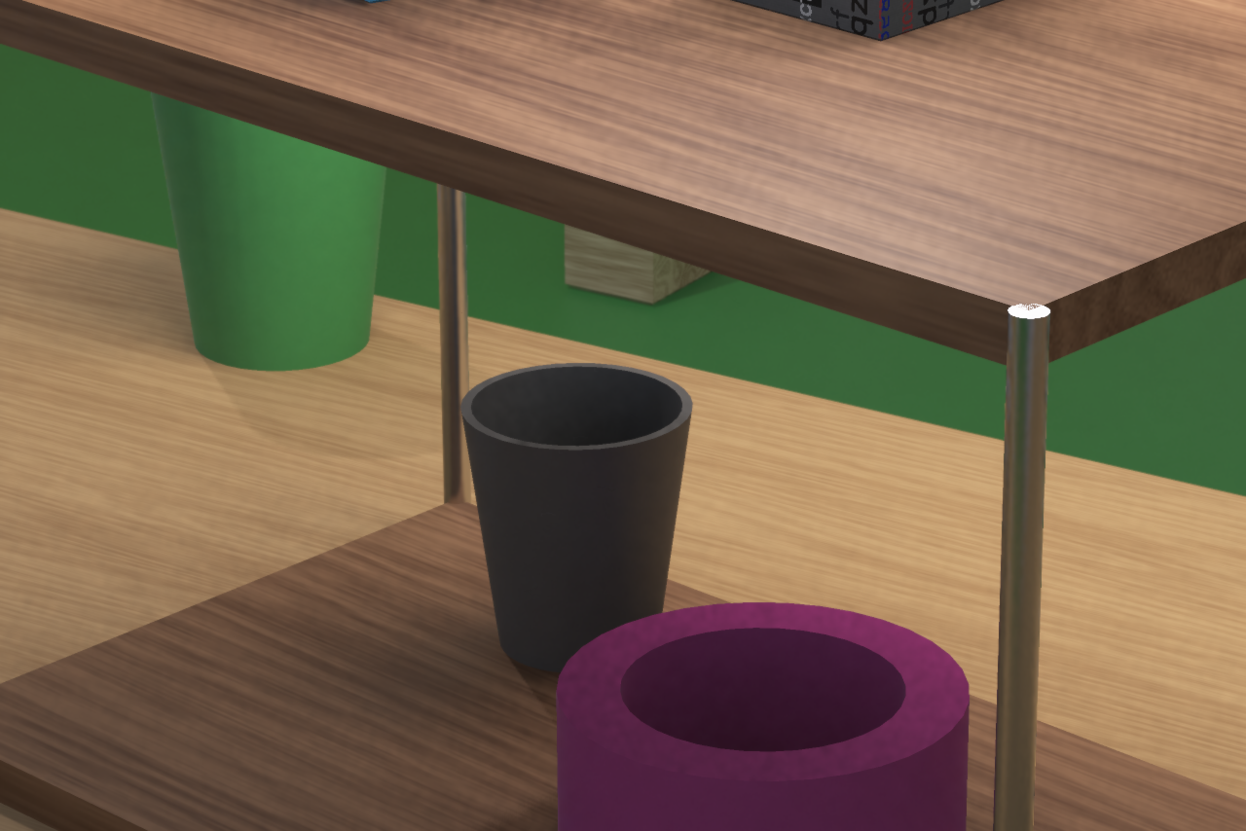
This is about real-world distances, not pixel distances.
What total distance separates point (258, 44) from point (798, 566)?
0.359 meters

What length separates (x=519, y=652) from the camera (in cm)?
132.3

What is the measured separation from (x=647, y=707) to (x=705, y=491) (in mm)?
260

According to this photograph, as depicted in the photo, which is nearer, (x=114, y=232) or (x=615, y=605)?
(x=615, y=605)

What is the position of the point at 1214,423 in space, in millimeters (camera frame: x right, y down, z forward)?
(430, 6, 3279)

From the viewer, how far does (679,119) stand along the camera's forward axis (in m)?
1.070

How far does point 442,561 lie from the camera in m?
1.392

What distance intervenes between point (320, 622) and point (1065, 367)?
2.078 metres

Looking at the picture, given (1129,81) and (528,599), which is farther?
(528,599)

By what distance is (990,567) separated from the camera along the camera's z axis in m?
1.420

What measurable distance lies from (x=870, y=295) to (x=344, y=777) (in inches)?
13.01

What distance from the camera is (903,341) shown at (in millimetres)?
3436

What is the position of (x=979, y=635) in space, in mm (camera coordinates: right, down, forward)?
(109, 67, 1373)

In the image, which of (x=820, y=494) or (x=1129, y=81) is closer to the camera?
(x=1129, y=81)

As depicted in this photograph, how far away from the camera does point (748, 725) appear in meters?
1.243

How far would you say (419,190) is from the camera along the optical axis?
12.349 ft

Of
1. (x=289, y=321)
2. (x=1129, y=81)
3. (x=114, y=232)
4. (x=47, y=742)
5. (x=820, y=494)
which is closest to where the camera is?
(x=1129, y=81)

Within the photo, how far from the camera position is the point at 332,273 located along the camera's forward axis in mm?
1568

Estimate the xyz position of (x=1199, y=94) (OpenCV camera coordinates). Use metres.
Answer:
(0.139, -0.077, 1.085)

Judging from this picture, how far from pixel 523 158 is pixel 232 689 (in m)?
0.311

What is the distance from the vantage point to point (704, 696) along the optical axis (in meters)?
1.237

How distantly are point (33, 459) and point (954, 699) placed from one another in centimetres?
42.9

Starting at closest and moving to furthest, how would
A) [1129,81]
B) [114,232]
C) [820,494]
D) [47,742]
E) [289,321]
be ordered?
[1129,81] < [47,742] < [820,494] < [289,321] < [114,232]
